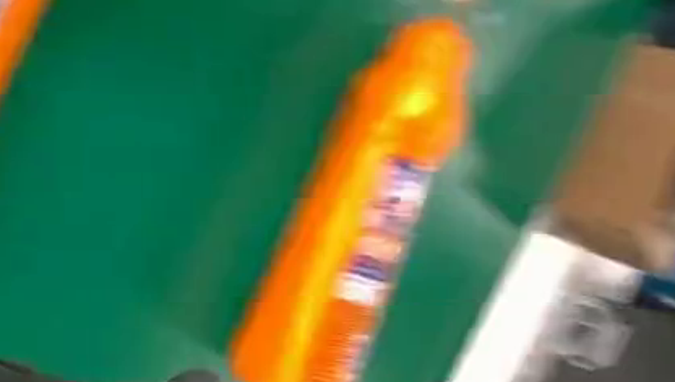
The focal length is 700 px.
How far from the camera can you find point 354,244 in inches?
17.19

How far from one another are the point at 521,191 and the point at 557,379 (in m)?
0.38

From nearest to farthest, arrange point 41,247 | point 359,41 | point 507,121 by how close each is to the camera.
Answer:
1. point 41,247
2. point 359,41
3. point 507,121

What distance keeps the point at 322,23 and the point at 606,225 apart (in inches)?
18.43

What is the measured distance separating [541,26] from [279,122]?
34.1 centimetres

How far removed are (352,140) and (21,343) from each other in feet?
0.73

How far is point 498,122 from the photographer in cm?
67.0

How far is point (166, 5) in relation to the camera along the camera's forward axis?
1.146 ft

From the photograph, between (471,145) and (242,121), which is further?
(471,145)

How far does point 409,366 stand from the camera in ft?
2.28

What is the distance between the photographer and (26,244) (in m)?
0.33

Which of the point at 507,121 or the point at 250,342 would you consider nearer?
the point at 250,342

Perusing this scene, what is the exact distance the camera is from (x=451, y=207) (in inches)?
25.71

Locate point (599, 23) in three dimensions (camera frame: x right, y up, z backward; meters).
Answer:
(0.273, 0.173, -0.759)

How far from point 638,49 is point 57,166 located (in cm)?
69.7

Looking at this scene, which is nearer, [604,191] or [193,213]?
[193,213]

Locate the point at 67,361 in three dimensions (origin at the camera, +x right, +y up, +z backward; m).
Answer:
(-0.145, -0.092, -0.365)

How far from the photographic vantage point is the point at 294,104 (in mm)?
443

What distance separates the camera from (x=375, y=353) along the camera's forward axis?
63.3 cm

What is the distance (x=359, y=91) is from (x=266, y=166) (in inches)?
3.00

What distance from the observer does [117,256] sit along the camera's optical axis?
1.216ft

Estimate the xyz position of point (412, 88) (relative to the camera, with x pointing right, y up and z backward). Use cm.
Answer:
(4.6, 6.2, -44.0)

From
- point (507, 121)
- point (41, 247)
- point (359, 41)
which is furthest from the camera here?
point (507, 121)
